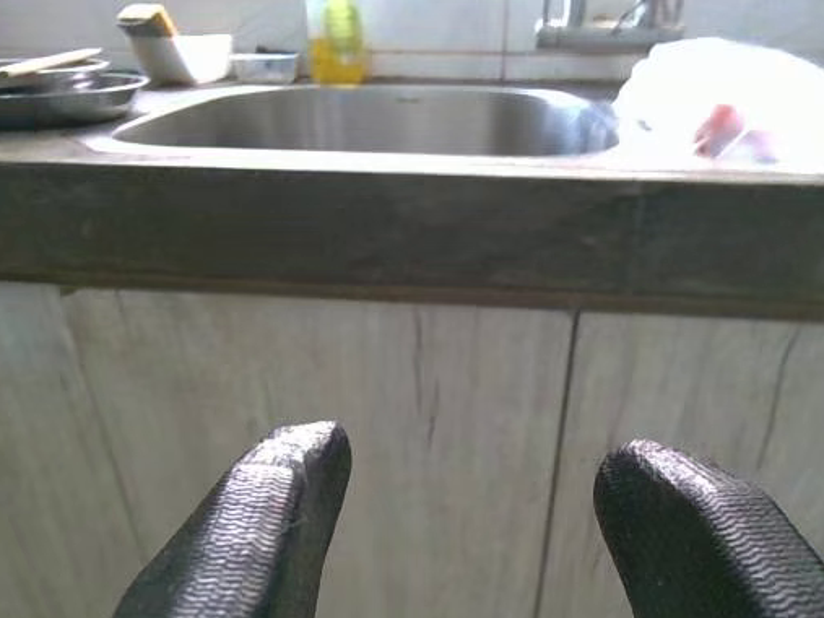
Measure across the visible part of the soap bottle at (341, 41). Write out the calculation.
True span ≈ 7.0 cm
Edge pixels: (309, 43), (362, 41)
Span in pixels = √((362 - 309)² + (43 - 41)²) = 53 px
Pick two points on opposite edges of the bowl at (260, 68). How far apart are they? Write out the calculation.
True span ≈ 8.0 cm
Edge pixels: (234, 68), (296, 68)
Span in pixels = 296 - 234 = 62 px
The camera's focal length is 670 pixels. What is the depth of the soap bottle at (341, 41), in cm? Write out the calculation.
Distance = focal length · true span / span in pixels = 670 · 7.0 / 53 = 88.5 cm
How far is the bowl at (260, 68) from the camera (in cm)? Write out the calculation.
Distance = focal length · true span / span in pixels = 670 · 8.0 / 62 = 86.5 cm
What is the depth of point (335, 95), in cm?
87.2
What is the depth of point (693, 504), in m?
0.077
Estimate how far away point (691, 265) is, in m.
0.415
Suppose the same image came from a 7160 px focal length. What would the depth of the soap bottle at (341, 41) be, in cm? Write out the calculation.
Distance = focal length · true span / span in pixels = 7160 · 7.0 / 53 = 945.7 cm
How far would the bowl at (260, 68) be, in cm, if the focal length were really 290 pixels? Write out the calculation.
Distance = focal length · true span / span in pixels = 290 · 8.0 / 62 = 37.4 cm
